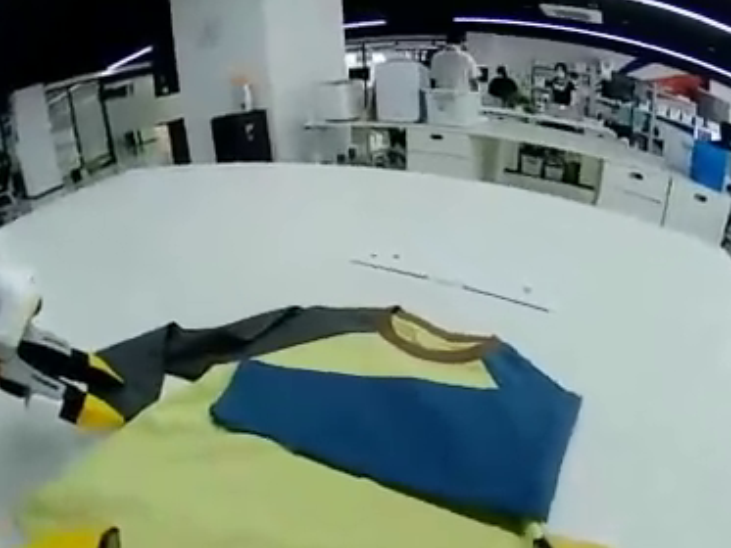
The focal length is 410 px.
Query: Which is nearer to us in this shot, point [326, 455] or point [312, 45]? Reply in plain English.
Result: Point [326, 455] and point [312, 45] differ in depth, and the closer of them is point [326, 455].
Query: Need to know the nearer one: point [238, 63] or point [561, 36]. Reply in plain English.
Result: Comparing point [238, 63] with point [561, 36], the nearer to the camera is point [238, 63].
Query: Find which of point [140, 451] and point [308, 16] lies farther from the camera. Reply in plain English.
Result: In terms of distance to the camera, between point [140, 451] and point [308, 16] the larger belongs to point [308, 16].
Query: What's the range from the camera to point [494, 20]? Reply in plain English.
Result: Seen from the camera, point [494, 20] lies at a depth of 5.11 m.
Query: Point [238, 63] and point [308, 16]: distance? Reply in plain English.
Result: The vector from point [238, 63] to point [308, 16] has a length of 0.69 m.
